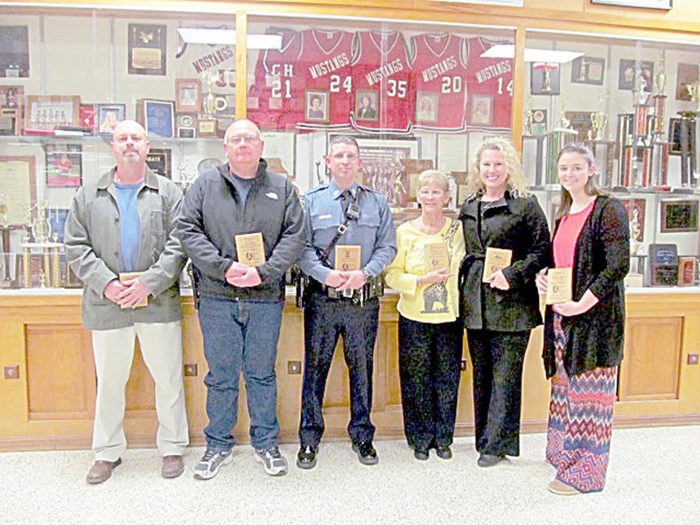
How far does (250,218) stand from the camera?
2.72 meters

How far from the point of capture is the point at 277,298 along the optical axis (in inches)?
111

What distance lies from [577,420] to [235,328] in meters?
1.59

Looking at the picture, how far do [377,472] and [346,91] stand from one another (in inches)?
84.5

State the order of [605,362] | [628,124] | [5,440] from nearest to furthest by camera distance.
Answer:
[605,362]
[5,440]
[628,124]

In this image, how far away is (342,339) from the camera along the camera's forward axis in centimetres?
299

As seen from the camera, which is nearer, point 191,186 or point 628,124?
point 191,186

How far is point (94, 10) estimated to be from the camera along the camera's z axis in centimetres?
317

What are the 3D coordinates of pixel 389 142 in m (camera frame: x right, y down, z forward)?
(0.24, -0.72, 3.55)

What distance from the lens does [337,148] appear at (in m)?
2.85

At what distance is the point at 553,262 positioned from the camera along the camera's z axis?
273cm

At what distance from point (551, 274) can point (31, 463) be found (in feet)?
8.68

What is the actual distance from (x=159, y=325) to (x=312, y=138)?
144cm

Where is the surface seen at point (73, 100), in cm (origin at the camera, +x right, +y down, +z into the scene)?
(-154, -90, 331)

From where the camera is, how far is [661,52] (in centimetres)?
364

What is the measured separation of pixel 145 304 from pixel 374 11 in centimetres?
193

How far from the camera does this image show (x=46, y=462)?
295 cm

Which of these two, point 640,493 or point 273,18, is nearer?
point 640,493

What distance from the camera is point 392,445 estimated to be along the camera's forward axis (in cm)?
318

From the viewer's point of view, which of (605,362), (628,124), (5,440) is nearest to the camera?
(605,362)

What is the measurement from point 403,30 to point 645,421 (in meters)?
2.68

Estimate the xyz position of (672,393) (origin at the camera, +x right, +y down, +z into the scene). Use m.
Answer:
(1.91, 0.78, 3.53)

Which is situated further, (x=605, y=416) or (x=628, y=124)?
(x=628, y=124)
